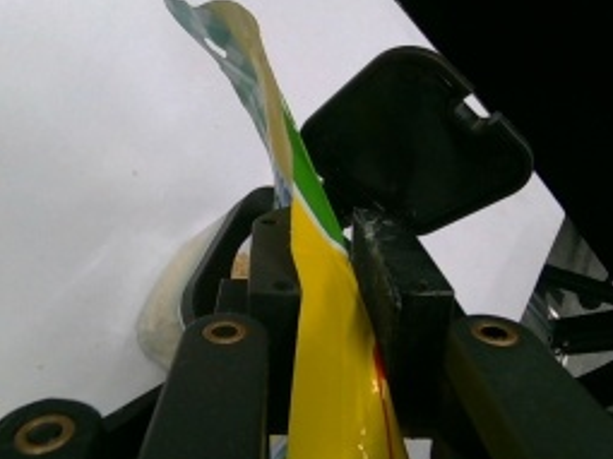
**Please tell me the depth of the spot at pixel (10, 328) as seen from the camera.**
223 mm

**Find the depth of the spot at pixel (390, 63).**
181 mm

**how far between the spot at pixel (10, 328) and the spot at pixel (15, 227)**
47 mm

